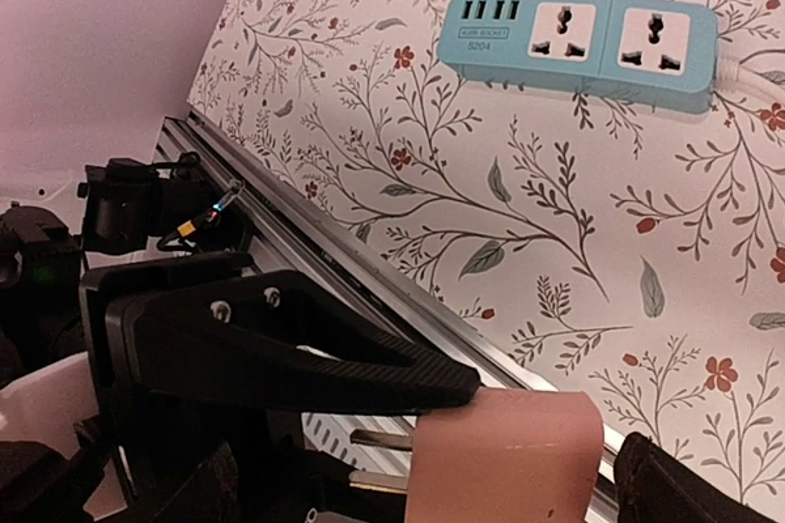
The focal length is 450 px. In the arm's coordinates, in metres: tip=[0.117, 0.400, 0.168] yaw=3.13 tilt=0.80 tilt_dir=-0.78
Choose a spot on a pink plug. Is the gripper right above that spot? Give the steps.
Pink plug: pixel (504, 471)
Going straight down, the gripper lands at: (426, 469)
Error right in the picture ≈ 0.018 m
Error up in the picture ≈ 0.002 m
Picture right, in the arm's axes = (cos(yaw), sin(yaw)) = (cos(3.13), sin(3.13)) = (-1.000, 0.012)
Picture up, in the arm's axes = (-sin(yaw), cos(yaw)) = (-0.012, -1.000)
Move = error right * picture right + error up * picture up = 0.018 * (-1.000, 0.012) + 0.002 * (-0.012, -1.000) = (-0.018, -0.002) m
Goal = tip + move = (0.117, 0.400) + (-0.018, -0.002) = (0.099, 0.398) m
Length of the move = sqrt((-0.018)^2 + (-0.002)^2) = 0.018 m
Lined up (within 0.02 m)? 0.018 < 0.02, so yes
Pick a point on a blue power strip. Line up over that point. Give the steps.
Blue power strip: pixel (581, 50)
Going straight down, the gripper lands at: (426, 469)
Error right in the picture ≈ 0.009 m
Error up in the picture ≈ 0.157 m
Picture right, in the arm's axes = (cos(yaw), sin(yaw)) = (cos(3.13), sin(3.13)) = (-1.000, 0.012)
Picture up, in the arm's axes = (-sin(yaw), cos(yaw)) = (-0.012, -1.000)
Move = error right * picture right + error up * picture up = 0.009 * (-1.000, 0.012) + 0.157 * (-0.012, -1.000) = (-0.011, -0.157) m
Goal = tip + move = (0.117, 0.400) + (-0.011, -0.157) = (0.106, 0.243) m
Length of the move = sqrt((-0.011)^2 + (-0.157)^2) = 0.157 m
Lined up before the move (within 0.02 m)? 0.157 >= 0.02, so no
